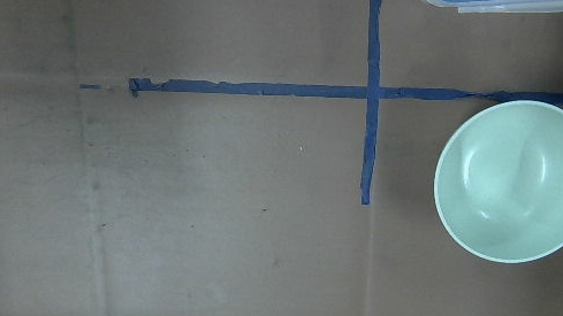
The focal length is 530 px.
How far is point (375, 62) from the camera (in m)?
0.454
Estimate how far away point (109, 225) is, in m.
0.482
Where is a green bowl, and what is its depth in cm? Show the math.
Pixel: (517, 178)
Edges: (517, 101), (517, 262)
Apparent span = 262 - 101 = 161 px
Actual span ≈ 13.4 cm
Depth = focal length · actual span / apparent span = 530 · 13.4 / 161 = 44.1 cm
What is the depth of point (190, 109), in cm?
45.8
